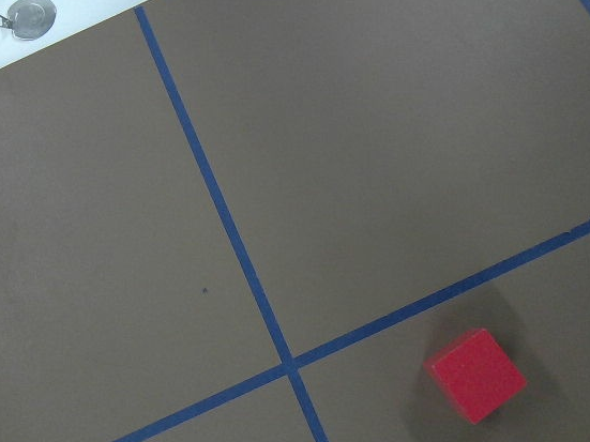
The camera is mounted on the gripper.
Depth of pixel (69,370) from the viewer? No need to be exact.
450 mm

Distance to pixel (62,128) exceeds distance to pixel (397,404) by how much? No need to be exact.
82 mm

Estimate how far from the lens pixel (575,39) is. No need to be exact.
477 mm

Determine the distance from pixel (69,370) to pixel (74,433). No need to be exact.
54 mm

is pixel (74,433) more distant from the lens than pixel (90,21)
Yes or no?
no

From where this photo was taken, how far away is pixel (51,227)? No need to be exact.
481 mm

